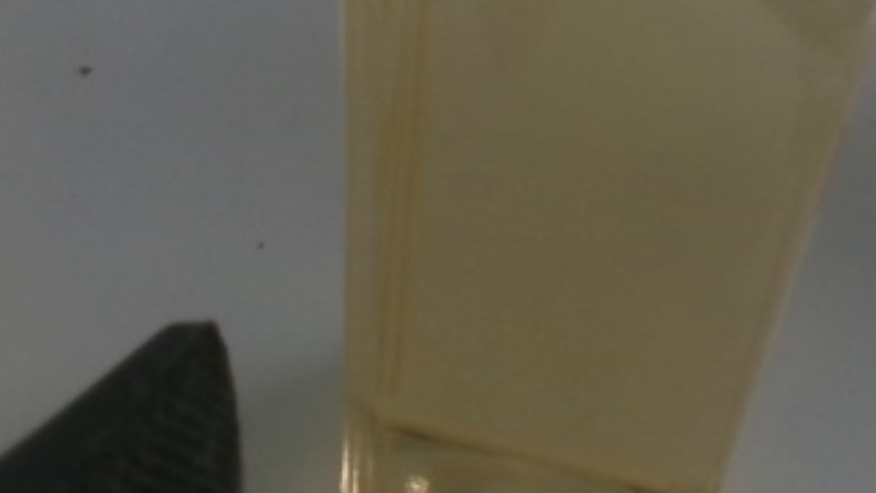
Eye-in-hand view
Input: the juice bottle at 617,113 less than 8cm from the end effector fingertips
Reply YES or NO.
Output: YES
